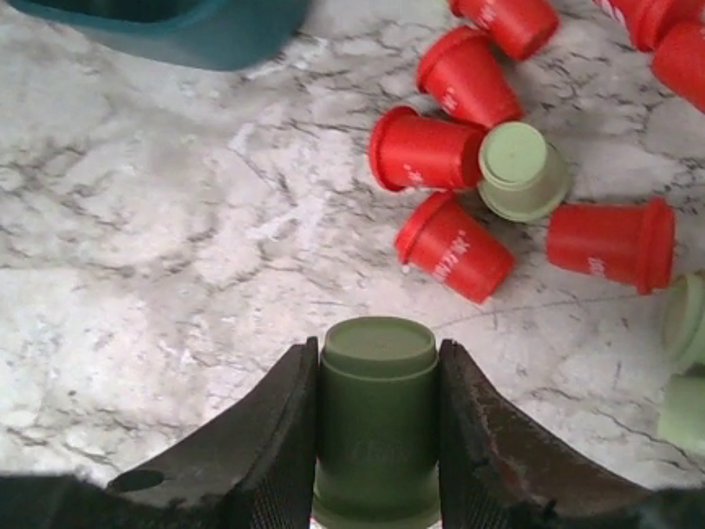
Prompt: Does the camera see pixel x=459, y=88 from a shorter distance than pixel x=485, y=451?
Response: No

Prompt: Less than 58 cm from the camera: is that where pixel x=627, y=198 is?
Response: Yes

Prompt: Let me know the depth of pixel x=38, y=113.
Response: 39 cm.

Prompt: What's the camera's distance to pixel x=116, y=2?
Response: Around 38 cm.

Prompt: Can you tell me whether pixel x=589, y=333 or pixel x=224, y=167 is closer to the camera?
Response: Pixel x=589, y=333, it seems.

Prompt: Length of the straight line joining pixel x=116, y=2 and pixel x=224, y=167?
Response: 13 cm

